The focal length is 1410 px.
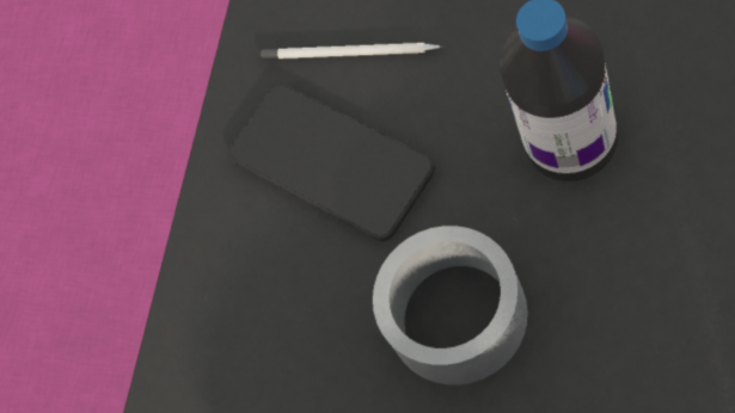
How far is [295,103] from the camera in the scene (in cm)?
106.8

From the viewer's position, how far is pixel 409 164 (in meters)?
1.025

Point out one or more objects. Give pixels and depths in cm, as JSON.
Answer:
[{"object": "pen", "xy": [348, 50], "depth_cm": 107.7}, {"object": "bottle", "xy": [559, 92], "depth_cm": 88.6}]

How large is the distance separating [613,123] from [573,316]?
5.40 inches

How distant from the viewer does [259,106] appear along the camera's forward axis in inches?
42.31

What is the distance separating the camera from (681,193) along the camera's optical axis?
973 millimetres

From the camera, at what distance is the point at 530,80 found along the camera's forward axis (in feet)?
2.908

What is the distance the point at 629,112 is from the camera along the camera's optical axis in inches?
39.65

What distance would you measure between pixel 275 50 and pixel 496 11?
173 millimetres

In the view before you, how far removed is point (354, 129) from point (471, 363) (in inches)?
8.59

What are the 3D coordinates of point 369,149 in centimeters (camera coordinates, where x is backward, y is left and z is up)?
(-103.7, -0.2, 4.2)

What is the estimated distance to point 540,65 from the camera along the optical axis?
87.6 centimetres

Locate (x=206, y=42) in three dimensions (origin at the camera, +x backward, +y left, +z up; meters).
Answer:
(-2.091, 0.238, 0.243)

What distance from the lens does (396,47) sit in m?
1.067
